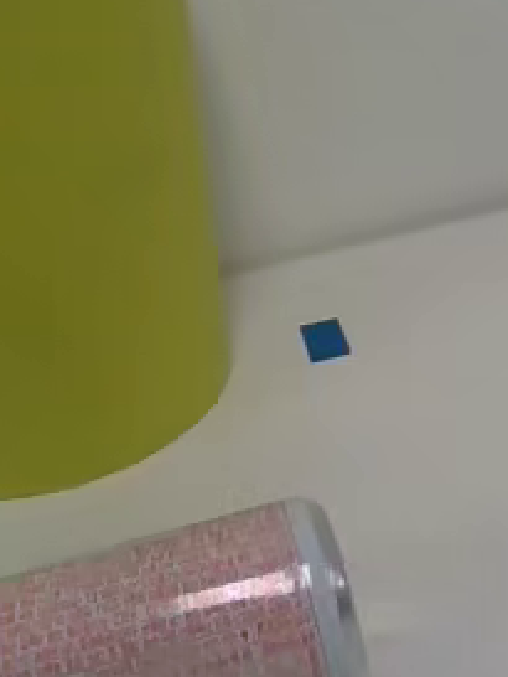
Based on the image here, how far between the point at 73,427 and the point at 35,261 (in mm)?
70

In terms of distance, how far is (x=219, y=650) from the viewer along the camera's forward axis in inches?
9.51

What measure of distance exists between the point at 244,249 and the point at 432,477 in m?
0.226

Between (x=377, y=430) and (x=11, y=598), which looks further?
(x=377, y=430)

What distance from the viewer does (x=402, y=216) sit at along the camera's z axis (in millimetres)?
544

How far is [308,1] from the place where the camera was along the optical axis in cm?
48.0

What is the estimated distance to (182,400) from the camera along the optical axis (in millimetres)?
397

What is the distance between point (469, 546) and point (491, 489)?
0.096ft

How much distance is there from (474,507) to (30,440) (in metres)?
0.165

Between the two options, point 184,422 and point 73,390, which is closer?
point 73,390

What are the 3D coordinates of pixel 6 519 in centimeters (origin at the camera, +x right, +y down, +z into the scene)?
(-9.4, 6.8, 37.7)

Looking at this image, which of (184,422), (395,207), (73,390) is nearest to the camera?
(73,390)

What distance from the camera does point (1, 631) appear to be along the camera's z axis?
24.3 cm

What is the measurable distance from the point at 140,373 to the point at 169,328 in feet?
0.068

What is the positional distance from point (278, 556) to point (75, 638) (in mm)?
53

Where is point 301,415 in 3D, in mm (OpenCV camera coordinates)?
(19, 30, 398)

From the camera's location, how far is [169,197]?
1.194 ft

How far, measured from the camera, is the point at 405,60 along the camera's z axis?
1.646ft

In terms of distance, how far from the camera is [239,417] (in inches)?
15.95

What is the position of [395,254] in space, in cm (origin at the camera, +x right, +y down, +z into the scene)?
(7.5, -4.6, 51.8)

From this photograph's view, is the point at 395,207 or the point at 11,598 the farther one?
the point at 395,207

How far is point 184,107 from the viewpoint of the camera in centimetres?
36.6

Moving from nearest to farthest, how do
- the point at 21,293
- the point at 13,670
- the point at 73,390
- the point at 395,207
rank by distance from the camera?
the point at 13,670, the point at 21,293, the point at 73,390, the point at 395,207
